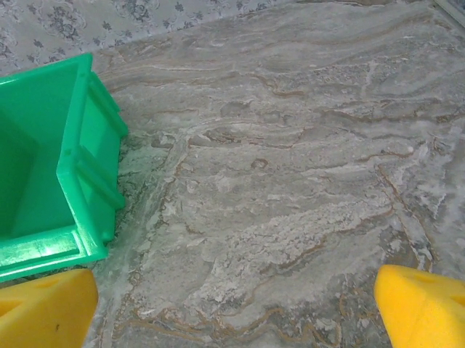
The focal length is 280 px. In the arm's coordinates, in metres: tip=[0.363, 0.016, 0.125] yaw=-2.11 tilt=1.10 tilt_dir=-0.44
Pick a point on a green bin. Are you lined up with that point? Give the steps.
Green bin: at (43, 181)
Spot straight below the gripper: (270, 330)
Offset right in the picture ~ -0.216 m
Offset up in the picture ~ 0.140 m
Picture right, in the arm's axes = (cos(yaw), sin(yaw)) = (cos(-2.11), sin(-2.11)) = (-0.513, -0.858)
Picture up, in the arm's axes = (-sin(yaw), cos(yaw)) = (0.858, -0.513)
Move = offset right * picture right + offset up * picture up = -0.216 * (-0.513, -0.858) + 0.140 * (0.858, -0.513) = (0.231, 0.114) m
New position = tip + move = (0.363, 0.016) + (0.231, 0.114) = (0.594, 0.130) m
Length of the move = sqrt(0.231**2 + 0.114**2) = 0.258 m
Lined up (within 0.02 m)? 0.258 >= 0.02, so no
